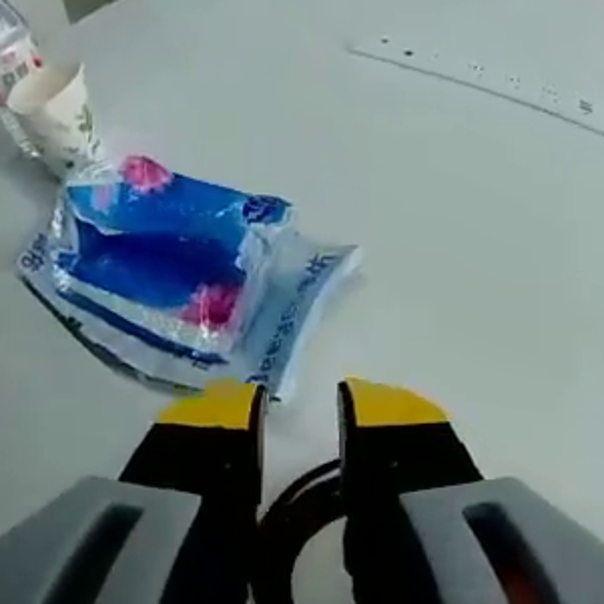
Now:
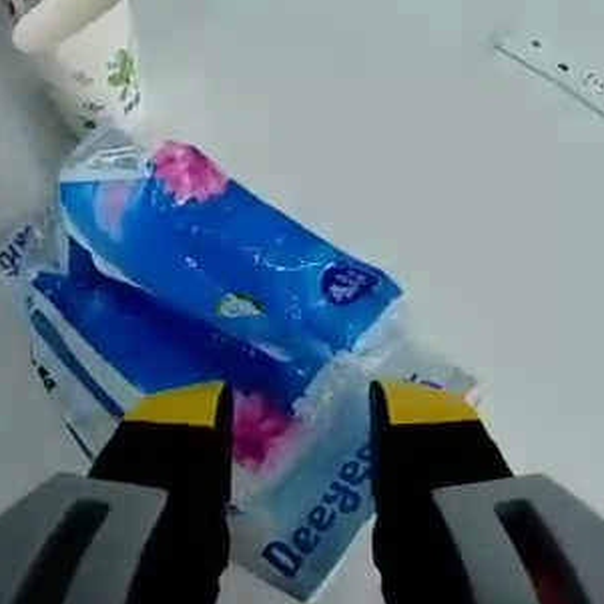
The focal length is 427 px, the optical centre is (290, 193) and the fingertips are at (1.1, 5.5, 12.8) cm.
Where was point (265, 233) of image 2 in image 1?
[204, 198]
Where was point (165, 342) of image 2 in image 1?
[153, 270]
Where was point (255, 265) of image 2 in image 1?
[203, 217]
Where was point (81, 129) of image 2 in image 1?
[63, 169]
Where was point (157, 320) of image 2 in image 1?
[145, 257]
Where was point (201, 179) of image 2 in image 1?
[155, 175]
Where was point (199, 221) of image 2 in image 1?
[161, 199]
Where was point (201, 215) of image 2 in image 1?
[161, 196]
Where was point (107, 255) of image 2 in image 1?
[106, 225]
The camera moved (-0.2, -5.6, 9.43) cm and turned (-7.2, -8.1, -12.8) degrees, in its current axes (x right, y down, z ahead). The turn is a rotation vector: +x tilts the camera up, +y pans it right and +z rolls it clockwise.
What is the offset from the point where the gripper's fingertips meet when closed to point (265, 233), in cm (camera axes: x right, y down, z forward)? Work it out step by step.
Match in image 1: (204, 198)
Lens distortion: small
Corrected for the turn = (204, 198) rotated by (7.2, 8.1, 12.8) degrees = (272, 132)
Disparity in y = 132 - 233 = -101 px
Pixels from centre = 132 - 193 = -61 px
Depth = (focal length × move down - pixels from centre × move ahead) / disparity = (427 × (-5.6) - (-61) × 9.43) / (-101) = (-2391.2 - (-575.23)) / (-101) = -1815.97 / (-101) = 18.0 cm
Right of the camera = (x - centre x) × depth / focal length = (265 - 290) × 18.0 / 427 = -1.1 cm
Down from the camera = (y - centre y) × depth / focal length = (233 - 193) × 18.0 / 427 = 1.7 cm
From the fingertips = (right, down, depth) - fingertips = (-1.1, 1.7, 18.0) - (1.1, 5.5, 12.8) = (-2.2, -3.8, 5.2) cm
Between the fingers? no
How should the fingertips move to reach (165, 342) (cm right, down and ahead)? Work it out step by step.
Match in image 1: (153, 270)
Lens distortion: noticeable, but triangulation still works here
Corrected for the turn = (153, 270) rotated by (7.2, 8.1, 12.8) degrees = (211, 190)
Disparity in y = 190 - 342 = -152 px
Pixels from centre = 190 - 193 = -3 px
Depth = (focal length × move down - pixels from centre × move ahead) / disparity = (427 × (-5.6) - (-3) × 9.43) / (-152) = (-2391.2 - (-28.29)) / (-152) = -2362.91 / (-152) = 15.5 cm
Right of the camera ≈ -4.9 cm
Down from the camera ≈ 5.8 cm
From the fingertips = (right, down, depth) - fingertips = (-4.9, 5.8, 15.5) - (1.1, 5.5, 12.8) = (-6.0, 0.3, 2.7) cm
Between the fingers? no
